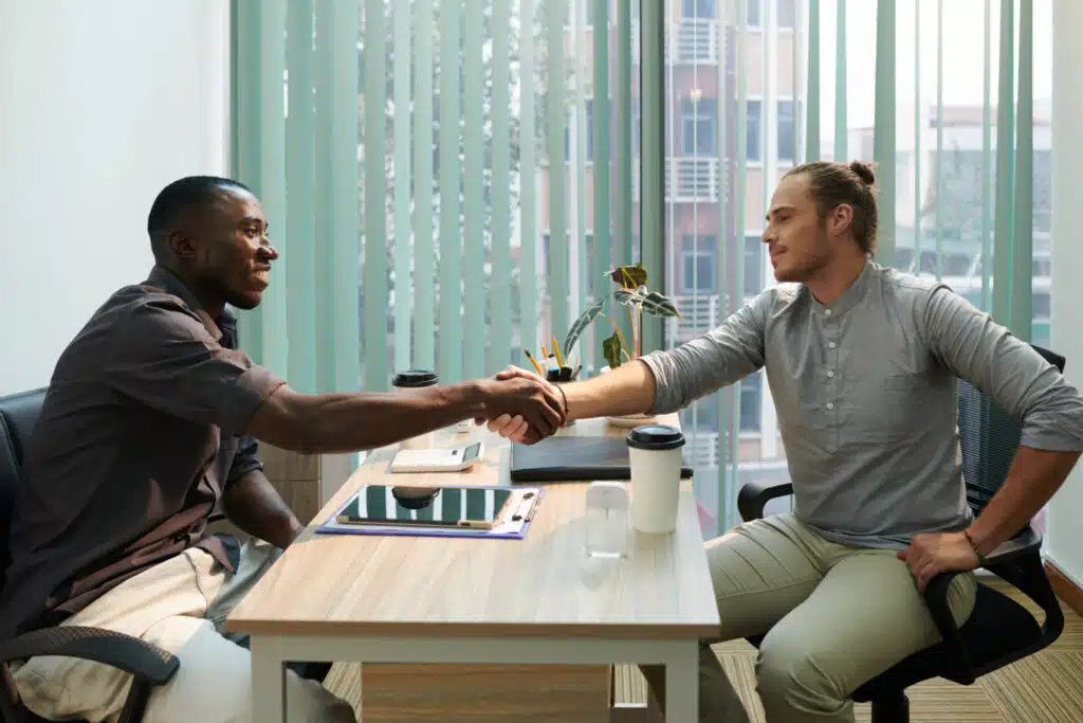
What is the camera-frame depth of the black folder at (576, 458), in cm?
186.2
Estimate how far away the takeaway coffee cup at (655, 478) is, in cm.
148.6
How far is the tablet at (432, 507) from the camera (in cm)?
160.1
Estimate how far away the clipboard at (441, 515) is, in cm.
150.1
